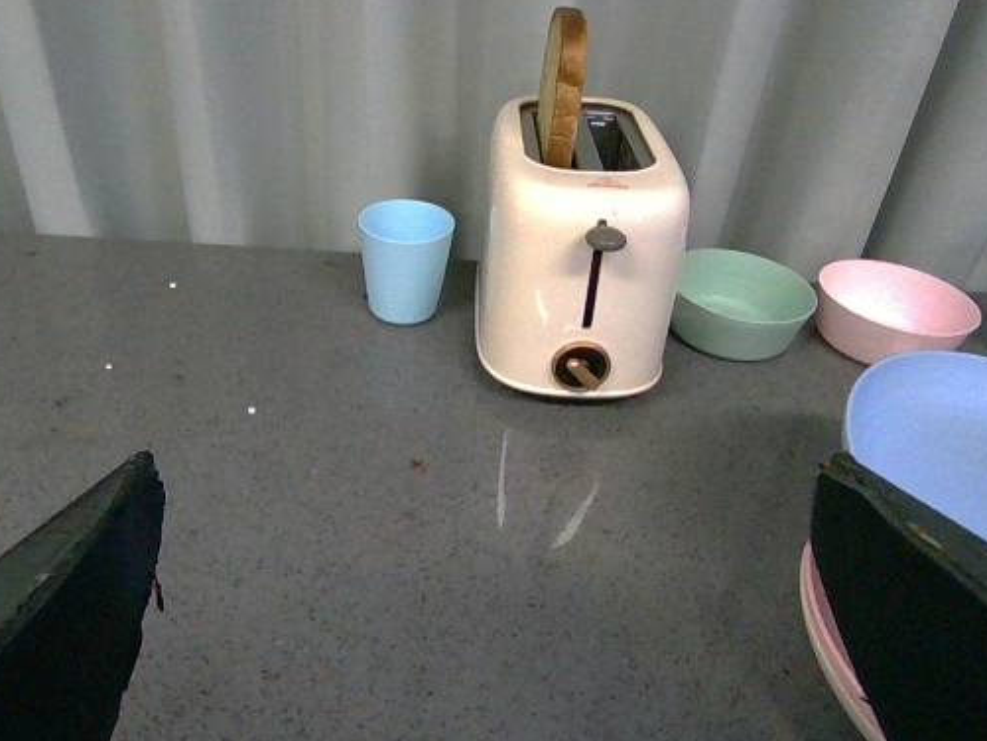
**Question:** Given the gripper's current pointing direction, how far ahead of the fingertips is the blue plate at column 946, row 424?
**Answer:** Roughly 9.7 inches.

**Question:** Left or right: where is the blue plate relative to the jaws?
**Answer:** Right, I think.

